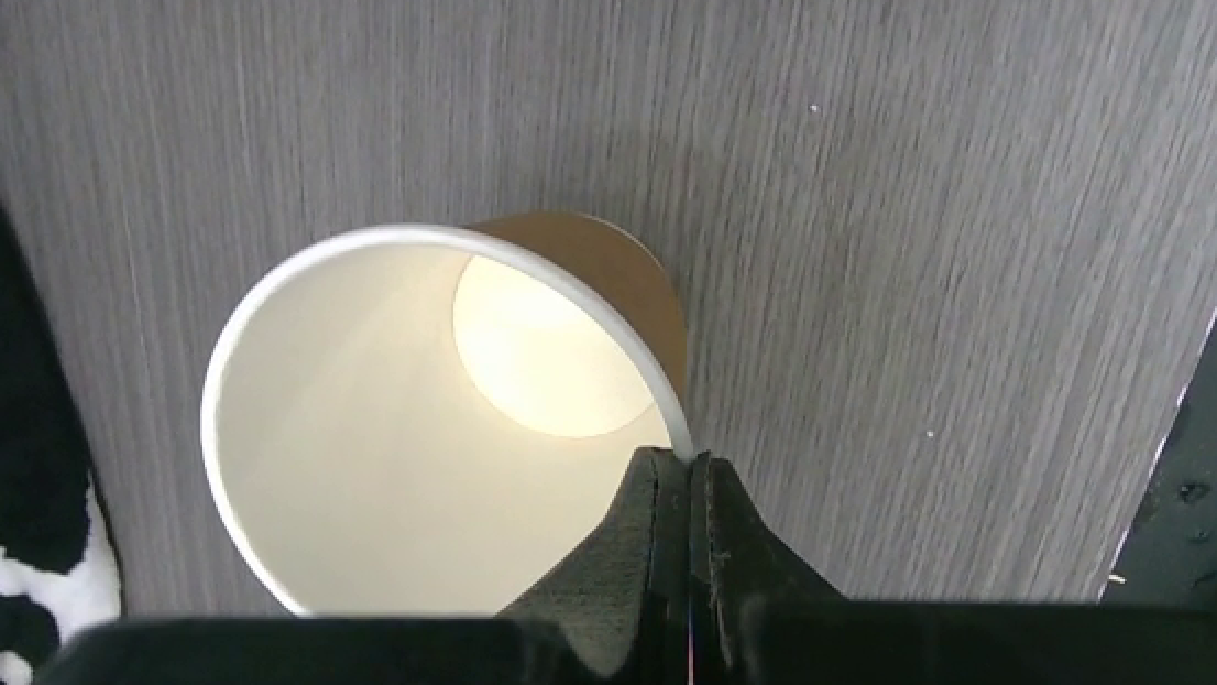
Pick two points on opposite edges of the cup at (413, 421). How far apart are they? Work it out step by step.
Actual span ≈ 8.5 cm
Endpoints: (201, 439), (681, 399)
Span in the image = √((681 - 201)² + (439 - 399)²) = 482 px
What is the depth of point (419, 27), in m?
0.240
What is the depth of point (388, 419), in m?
0.193
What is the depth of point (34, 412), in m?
0.316
